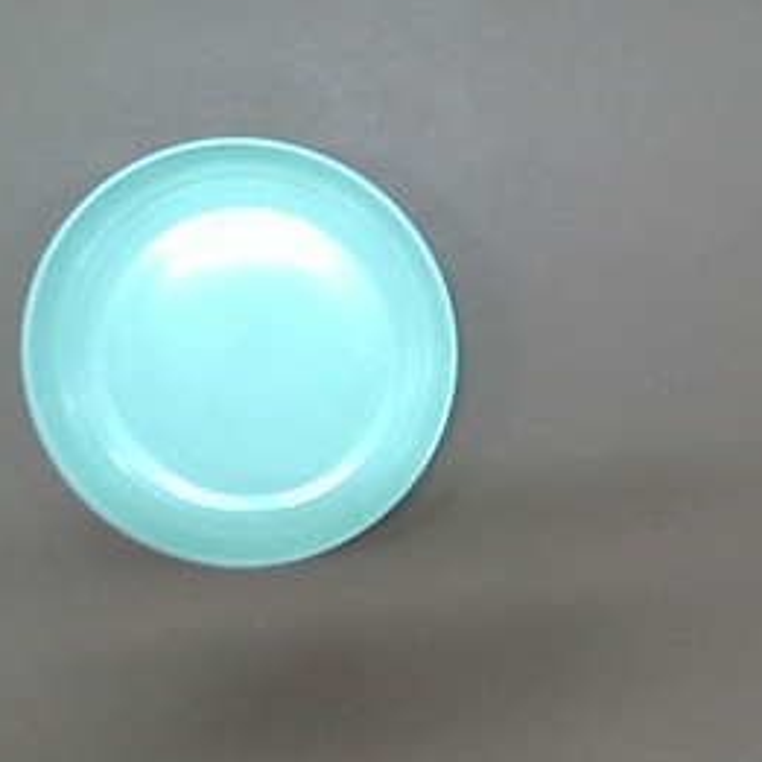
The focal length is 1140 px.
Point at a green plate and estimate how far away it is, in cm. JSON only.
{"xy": [243, 351], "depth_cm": 53.8}
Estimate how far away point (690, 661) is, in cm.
58.3
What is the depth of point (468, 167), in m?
0.54
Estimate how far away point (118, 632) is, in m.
0.56
